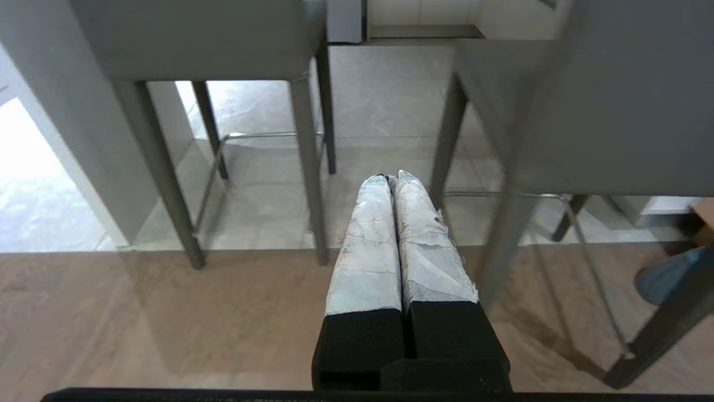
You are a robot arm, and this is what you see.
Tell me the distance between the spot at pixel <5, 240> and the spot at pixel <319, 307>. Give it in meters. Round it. Approximately 0.99 m.
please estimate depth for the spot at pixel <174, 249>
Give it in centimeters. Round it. Approximately 105 cm.
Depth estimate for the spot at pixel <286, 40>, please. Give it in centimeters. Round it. Approximately 62 cm.
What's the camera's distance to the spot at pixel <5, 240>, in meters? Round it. Approximately 1.08 m.
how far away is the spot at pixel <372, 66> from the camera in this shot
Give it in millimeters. Approximately 2072 mm.
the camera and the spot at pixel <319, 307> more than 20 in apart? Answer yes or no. Yes.
